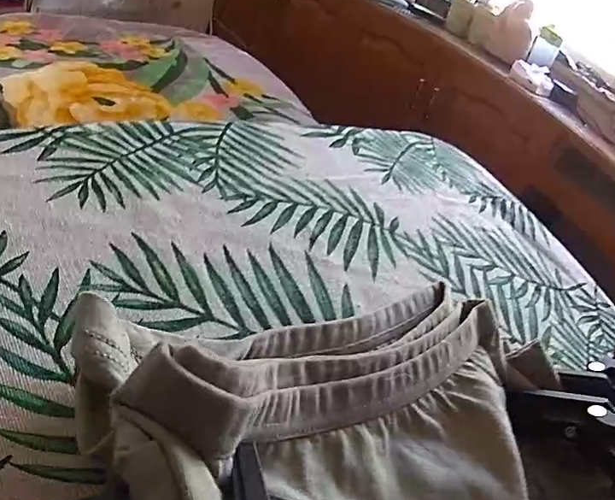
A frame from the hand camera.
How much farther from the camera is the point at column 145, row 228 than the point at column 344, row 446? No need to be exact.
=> Around 68 mm, I think.
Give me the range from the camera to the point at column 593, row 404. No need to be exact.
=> About 184 mm from the camera.
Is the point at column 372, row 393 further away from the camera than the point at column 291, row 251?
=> no
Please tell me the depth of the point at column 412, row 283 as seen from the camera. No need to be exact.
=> That's 257 mm.
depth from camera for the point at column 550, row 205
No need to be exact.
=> Somewhere near 1252 mm.
